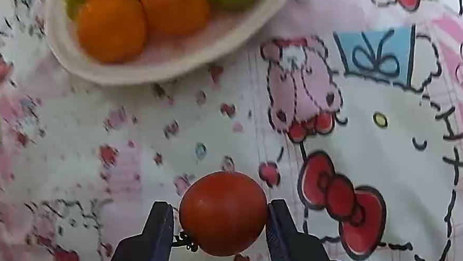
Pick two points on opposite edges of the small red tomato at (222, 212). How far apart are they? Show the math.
Real size ≈ 3.2 cm
Edges: (219, 256), (226, 172)
Apparent size = √((226 − 219)² + (256 − 172)²) = 84 px
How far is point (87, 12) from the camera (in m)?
0.17
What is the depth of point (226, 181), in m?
0.12
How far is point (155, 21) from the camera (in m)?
0.18
